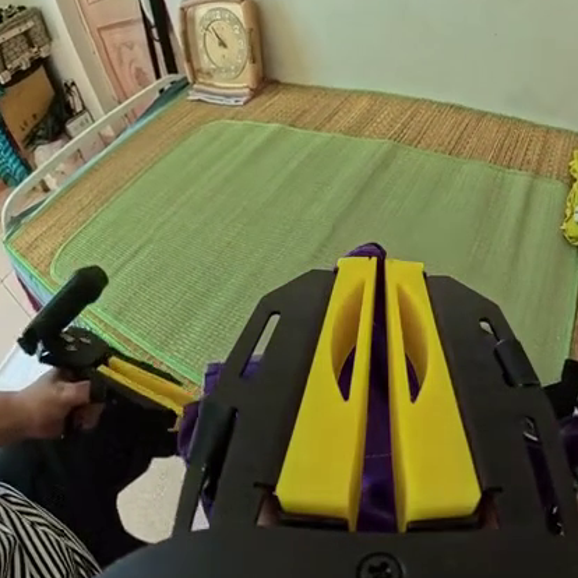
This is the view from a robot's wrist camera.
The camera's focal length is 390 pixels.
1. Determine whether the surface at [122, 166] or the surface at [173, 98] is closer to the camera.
The surface at [122, 166], it seems.
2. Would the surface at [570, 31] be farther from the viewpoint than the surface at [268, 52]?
No.
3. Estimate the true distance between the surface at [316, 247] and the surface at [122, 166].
Roughly 73.4 cm.
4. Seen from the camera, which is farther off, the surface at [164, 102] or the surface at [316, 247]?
That's the surface at [164, 102].
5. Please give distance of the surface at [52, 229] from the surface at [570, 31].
My estimate is 136.3 cm.
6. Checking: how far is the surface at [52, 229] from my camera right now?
The camera is 99.1 cm from the surface at [52, 229].
